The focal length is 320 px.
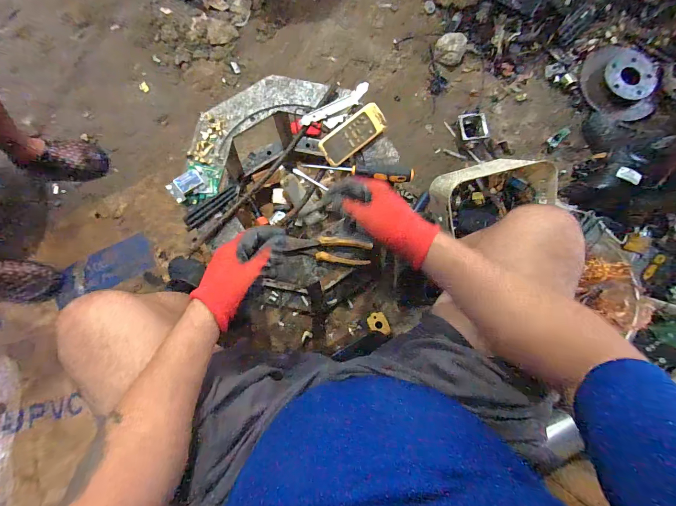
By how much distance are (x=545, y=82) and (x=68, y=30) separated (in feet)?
5.083

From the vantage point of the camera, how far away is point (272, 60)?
1.040 meters

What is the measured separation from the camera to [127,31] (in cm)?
106.2

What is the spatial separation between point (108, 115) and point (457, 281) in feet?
3.814

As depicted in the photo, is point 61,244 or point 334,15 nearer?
point 61,244

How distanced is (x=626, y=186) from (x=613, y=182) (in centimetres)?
3.6

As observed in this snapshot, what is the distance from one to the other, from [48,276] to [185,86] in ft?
2.288

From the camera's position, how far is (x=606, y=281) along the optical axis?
2.276 ft

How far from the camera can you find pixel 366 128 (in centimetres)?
58.8

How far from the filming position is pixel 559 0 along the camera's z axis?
0.990 metres

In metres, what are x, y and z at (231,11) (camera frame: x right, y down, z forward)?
(-0.366, -0.826, 1.075)

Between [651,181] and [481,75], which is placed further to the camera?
[481,75]

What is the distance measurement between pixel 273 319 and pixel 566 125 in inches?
41.10

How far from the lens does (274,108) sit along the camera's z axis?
24.08 inches

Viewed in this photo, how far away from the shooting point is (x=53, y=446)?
78.2 cm

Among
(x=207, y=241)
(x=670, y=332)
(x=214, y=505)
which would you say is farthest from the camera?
(x=670, y=332)

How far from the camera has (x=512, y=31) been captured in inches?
38.98

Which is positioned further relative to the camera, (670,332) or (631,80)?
(631,80)

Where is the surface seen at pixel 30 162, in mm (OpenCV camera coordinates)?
(-860, -254, 868)

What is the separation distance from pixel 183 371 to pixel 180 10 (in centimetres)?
126.3

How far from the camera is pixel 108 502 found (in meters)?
0.292

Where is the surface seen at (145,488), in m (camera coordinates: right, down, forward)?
(-0.193, 0.236, 0.317)

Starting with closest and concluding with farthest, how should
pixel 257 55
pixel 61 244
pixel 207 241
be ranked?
1. pixel 207 241
2. pixel 61 244
3. pixel 257 55
